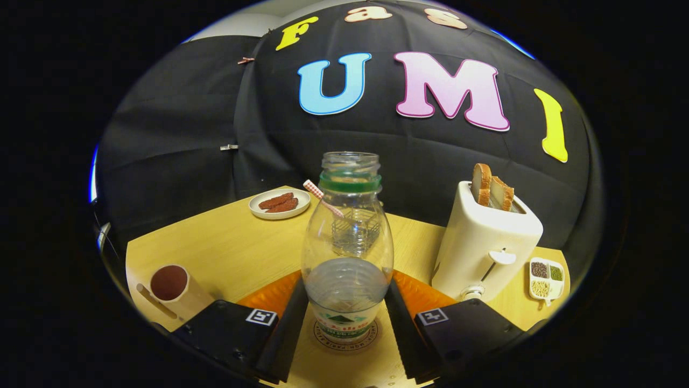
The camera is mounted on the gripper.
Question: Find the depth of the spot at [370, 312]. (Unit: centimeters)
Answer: ~10.0 centimeters

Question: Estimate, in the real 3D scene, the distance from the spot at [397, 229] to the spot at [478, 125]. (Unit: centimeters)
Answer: ~40.3 centimeters

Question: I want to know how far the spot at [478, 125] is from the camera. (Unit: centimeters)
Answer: ~34.2 centimeters

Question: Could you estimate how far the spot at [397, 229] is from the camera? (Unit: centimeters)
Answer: ~41.1 centimeters

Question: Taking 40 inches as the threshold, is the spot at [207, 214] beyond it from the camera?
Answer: no

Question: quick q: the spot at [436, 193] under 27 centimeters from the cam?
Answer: no

